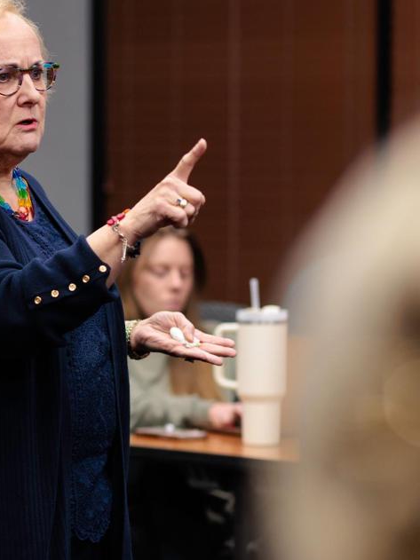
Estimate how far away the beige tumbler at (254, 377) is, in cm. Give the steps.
Endpoints: (252, 307), (247, 446)
Actual span ≈ 29.7 cm
Apparent span = √((252 − 247)² + (446 − 307)²) = 139 px
Focal length ≈ 2690 px
Depth = focal length × actual span / apparent span = 2690 × 29.7 / 139 = 574.8 cm
